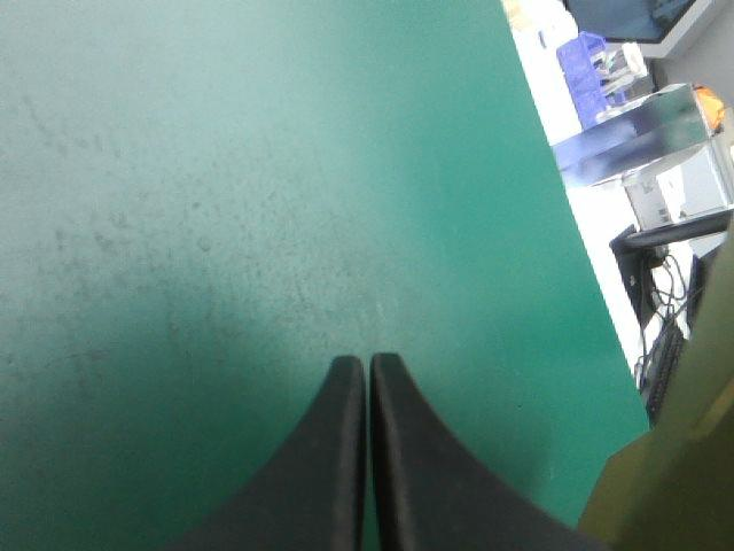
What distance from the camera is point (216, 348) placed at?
33.6 centimetres

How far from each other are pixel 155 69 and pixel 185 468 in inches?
9.36

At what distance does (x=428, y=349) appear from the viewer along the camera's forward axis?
0.477m

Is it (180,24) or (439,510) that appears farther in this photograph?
(180,24)

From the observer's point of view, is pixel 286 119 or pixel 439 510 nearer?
pixel 439 510

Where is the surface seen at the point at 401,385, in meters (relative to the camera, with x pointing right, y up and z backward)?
(0.007, -0.025, -0.101)

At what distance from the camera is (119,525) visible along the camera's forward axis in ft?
0.901

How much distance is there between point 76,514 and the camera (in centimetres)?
26.3

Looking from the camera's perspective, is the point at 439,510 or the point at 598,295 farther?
the point at 598,295

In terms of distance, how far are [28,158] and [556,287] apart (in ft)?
1.865

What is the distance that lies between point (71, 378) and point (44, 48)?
176 millimetres

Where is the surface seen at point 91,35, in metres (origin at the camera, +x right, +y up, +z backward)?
(-0.157, 0.123, -0.332)

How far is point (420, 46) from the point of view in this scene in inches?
23.73

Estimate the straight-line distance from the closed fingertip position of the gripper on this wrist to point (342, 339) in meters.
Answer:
0.293

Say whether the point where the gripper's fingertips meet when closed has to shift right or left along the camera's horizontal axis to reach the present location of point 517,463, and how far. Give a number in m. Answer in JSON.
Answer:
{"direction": "right", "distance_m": 0.140}

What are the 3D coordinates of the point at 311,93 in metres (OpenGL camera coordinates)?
(-0.041, 0.123, -0.455)

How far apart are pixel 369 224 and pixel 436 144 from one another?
0.155 meters

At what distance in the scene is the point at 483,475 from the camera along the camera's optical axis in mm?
74

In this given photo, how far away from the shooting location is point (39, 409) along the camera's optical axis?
26.4cm

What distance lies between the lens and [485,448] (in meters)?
0.495

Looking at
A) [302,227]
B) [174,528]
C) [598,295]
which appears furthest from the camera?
[598,295]

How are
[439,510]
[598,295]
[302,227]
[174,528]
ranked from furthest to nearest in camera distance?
[598,295] → [302,227] → [174,528] → [439,510]

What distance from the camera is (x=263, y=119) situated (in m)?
0.411

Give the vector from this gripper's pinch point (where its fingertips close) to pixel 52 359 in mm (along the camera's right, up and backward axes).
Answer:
(-149, -22, -153)

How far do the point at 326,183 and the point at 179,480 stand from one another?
0.233 metres

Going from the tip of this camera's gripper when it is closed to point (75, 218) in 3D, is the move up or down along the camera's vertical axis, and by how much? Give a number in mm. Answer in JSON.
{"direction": "up", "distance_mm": 46}

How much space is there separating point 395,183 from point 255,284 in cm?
18.9
